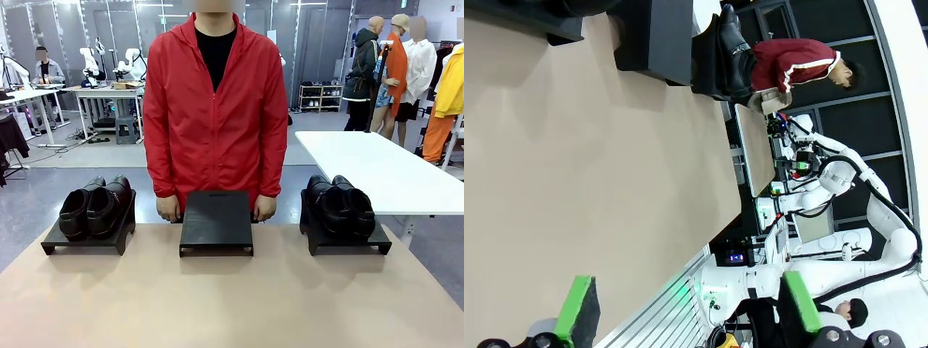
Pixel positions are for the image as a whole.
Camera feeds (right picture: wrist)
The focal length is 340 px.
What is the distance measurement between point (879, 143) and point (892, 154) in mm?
235

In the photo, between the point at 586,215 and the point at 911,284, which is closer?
the point at 586,215

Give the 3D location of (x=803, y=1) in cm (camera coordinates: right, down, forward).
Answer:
(153.6, -248.7, 428.5)

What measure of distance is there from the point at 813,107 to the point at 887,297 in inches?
109.45

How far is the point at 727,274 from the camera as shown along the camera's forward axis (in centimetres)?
105.7

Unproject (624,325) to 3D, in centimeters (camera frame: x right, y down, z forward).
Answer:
(-15.5, 32.9, 67.5)

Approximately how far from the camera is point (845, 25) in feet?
13.477

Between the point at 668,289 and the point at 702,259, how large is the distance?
0.264 m

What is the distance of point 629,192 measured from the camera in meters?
0.557

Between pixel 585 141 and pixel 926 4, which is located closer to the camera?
pixel 585 141

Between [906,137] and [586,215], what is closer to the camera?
[586,215]

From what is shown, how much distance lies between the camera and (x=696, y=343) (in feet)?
3.214

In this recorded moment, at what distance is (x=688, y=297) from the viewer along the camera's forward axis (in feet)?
3.226

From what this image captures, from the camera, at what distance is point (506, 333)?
277mm

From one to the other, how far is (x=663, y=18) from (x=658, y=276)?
0.481m

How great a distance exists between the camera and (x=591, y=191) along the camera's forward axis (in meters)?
0.462

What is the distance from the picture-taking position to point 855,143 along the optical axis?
4325 mm
